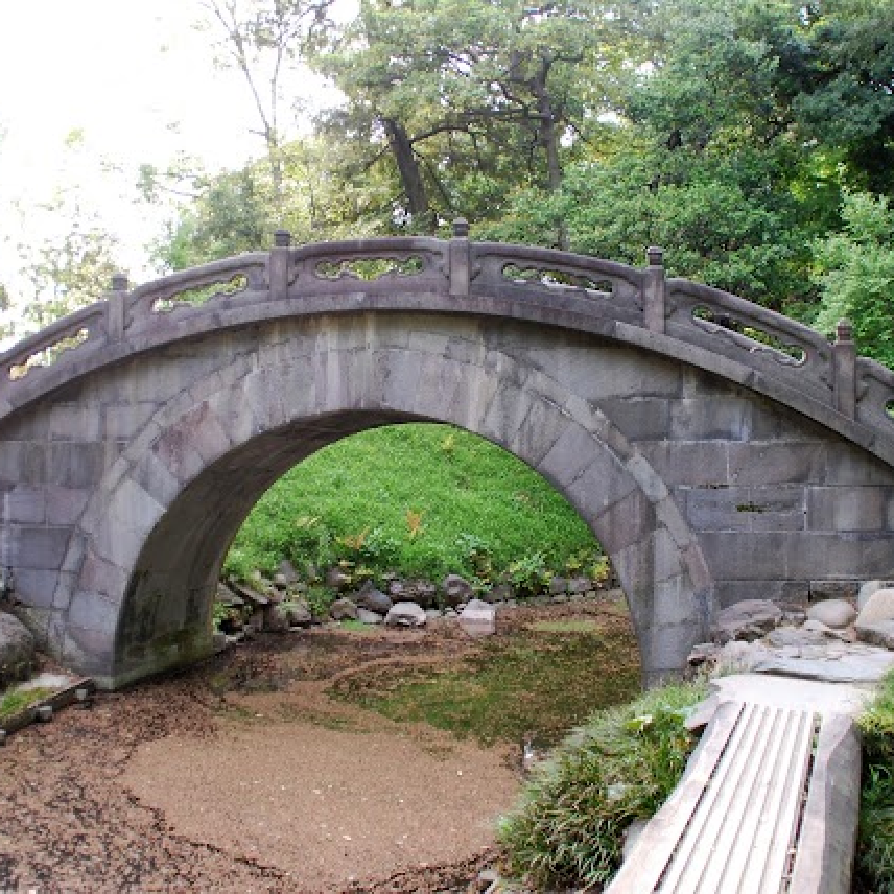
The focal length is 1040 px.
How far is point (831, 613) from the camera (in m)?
7.660
